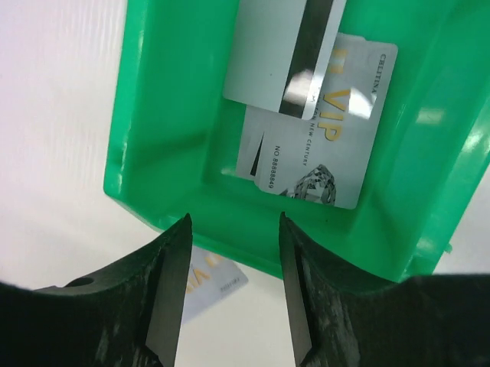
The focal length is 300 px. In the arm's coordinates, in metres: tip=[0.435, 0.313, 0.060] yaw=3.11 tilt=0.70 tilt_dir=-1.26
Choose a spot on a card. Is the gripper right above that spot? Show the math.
Card: at (285, 37)
Spot straight below the gripper: (247, 210)
Error right in the picture ~ 0.019 m
Error up in the picture ~ 0.092 m
Picture right, in the arm's axes = (cos(yaw), sin(yaw)) = (cos(3.11), sin(3.11)) = (-1.000, 0.032)
Picture up, in the arm's axes = (-sin(yaw), cos(yaw)) = (-0.032, -1.000)
Move = error right * picture right + error up * picture up = 0.019 * (-1.000, 0.032) + 0.092 * (-0.032, -1.000) = (-0.022, -0.091) m
New position = tip + move = (0.435, 0.313) + (-0.022, -0.091) = (0.413, 0.222) m
Length of the move = sqrt((-0.022)**2 + (-0.091)**2) = 0.094 m
Lined up (within 0.02 m)? 0.094 >= 0.02, so no
